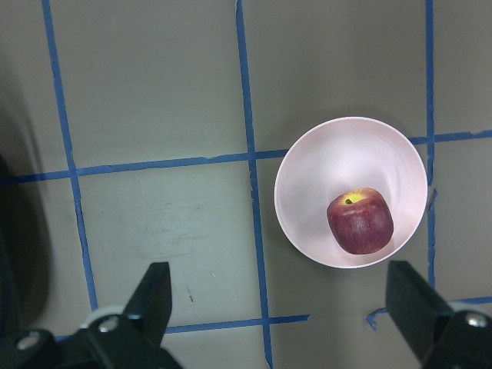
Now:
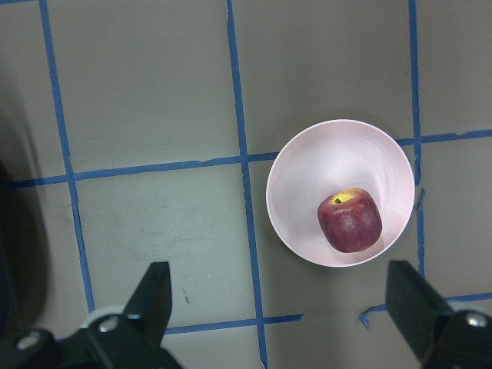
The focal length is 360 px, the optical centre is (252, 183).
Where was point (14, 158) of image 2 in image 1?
[14, 153]
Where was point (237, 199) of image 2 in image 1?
[244, 197]
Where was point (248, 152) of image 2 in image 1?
[256, 149]
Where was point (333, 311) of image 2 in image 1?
[340, 312]
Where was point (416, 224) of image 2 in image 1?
[427, 225]
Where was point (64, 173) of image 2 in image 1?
[66, 168]
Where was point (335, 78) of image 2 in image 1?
[347, 73]
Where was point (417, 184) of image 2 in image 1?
[430, 184]
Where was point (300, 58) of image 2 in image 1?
[312, 52]
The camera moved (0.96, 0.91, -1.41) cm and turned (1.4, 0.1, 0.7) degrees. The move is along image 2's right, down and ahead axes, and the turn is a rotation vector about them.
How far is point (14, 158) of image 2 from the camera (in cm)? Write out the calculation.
In image 1: (14, 153)
Lens distortion: small
Corrected for the turn = (14, 153) rotated by (-1.4, -0.1, -0.7) degrees = (13, 165)
Disparity in y = 165 - 158 = 7 px, too small to triangulate
Depth ≈ 48.3 cm
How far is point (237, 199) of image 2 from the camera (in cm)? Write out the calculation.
In image 1: (244, 197)
Lens distortion: small
Corrected for the turn = (244, 197) rotated by (-1.4, -0.1, -0.7) degrees = (244, 206)
Disparity in x = 244 - 237 = 7 px, too small to triangulate
Depth ≈ 49.8 cm
